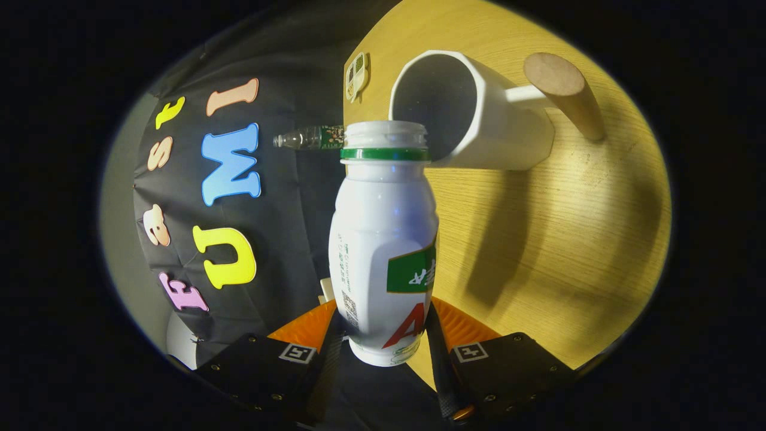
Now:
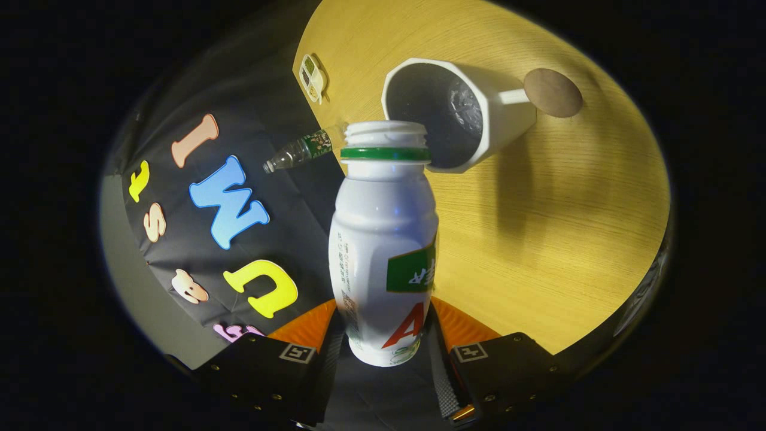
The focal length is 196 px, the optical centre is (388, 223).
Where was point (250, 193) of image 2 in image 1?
[253, 163]
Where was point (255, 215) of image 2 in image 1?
[249, 186]
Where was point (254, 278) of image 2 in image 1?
[219, 244]
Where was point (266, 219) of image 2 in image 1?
[256, 193]
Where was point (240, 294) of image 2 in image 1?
[199, 254]
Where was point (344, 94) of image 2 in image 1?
[376, 99]
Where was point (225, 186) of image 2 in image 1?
[235, 148]
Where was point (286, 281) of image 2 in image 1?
[249, 258]
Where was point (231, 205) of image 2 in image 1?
[232, 167]
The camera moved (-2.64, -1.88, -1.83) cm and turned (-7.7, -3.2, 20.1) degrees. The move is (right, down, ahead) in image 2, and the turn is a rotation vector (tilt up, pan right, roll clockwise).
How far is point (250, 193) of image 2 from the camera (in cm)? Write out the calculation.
Match in image 1: (253, 163)
Lens distortion: too large to triangulate
Estimated depth ≈ 62.2 cm
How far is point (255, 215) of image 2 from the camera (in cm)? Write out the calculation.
Match in image 1: (249, 186)
Lens distortion: too large to triangulate
Estimated depth ≈ 64.6 cm
